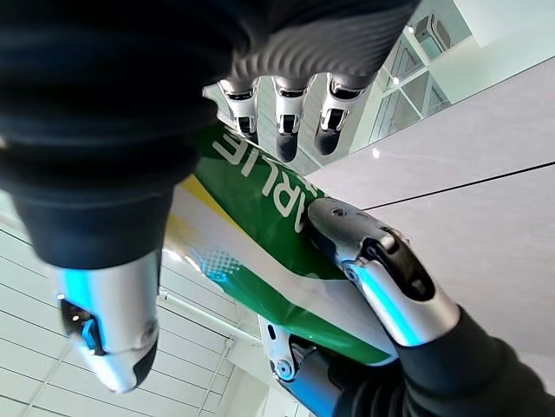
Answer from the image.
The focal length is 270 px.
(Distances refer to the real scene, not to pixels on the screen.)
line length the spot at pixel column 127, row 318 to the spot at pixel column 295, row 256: 0.085m
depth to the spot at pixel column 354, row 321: 0.138m
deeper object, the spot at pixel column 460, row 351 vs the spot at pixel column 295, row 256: The spot at pixel column 295, row 256
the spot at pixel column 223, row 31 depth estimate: 0.066m
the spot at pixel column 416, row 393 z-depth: 0.111m
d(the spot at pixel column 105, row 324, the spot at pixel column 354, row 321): 0.114m
